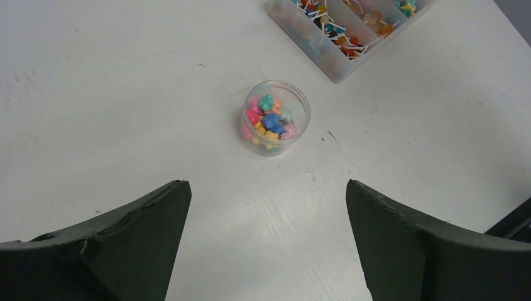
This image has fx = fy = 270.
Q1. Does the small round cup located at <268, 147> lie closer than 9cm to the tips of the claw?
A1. no

